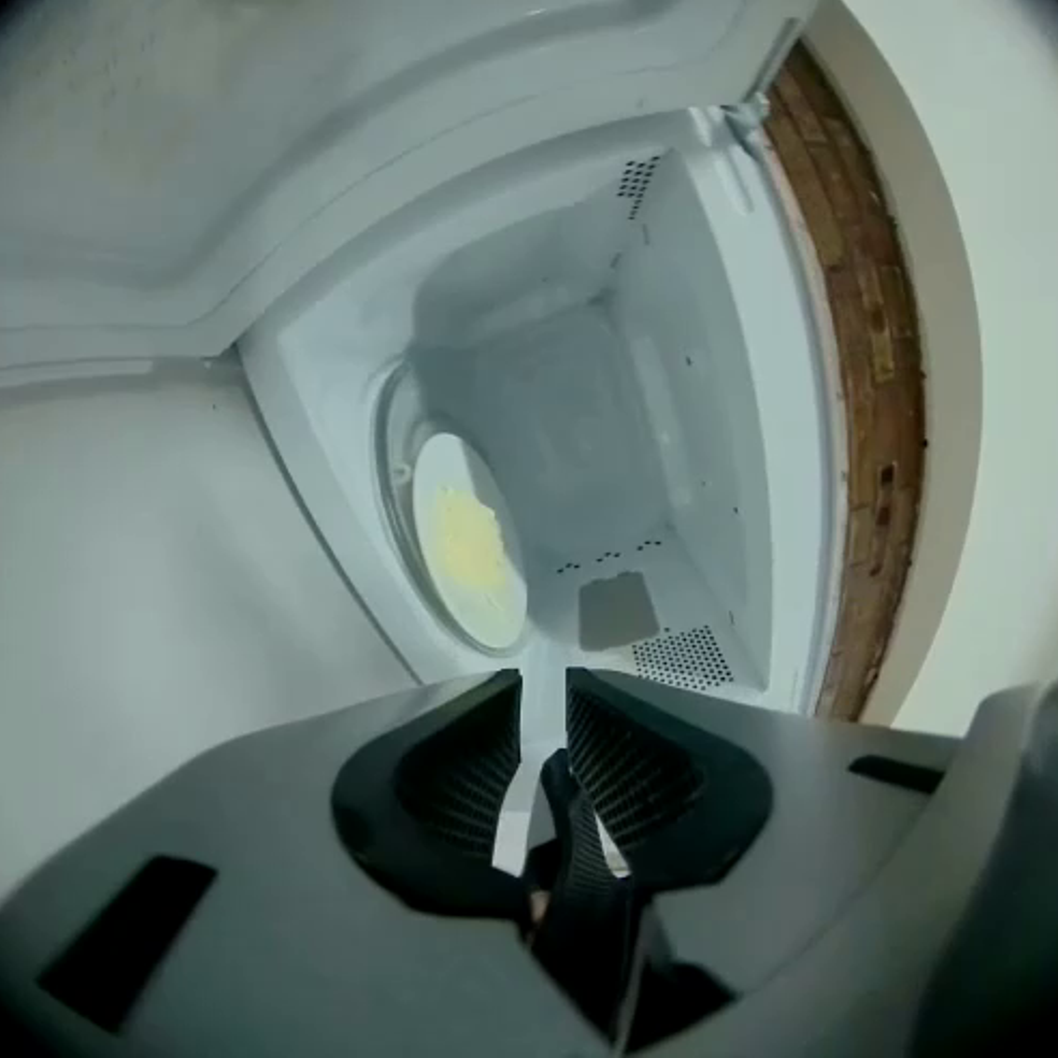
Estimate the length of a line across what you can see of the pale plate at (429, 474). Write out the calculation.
True span: about 15.7 cm
Opposite edges: (433, 434), (499, 655)
Span in the image = sqrt((499 - 433)^2 + (655 - 434)^2) = 231 px
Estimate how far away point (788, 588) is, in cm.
13.3
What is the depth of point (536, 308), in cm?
27.0
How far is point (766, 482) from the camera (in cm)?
11.8
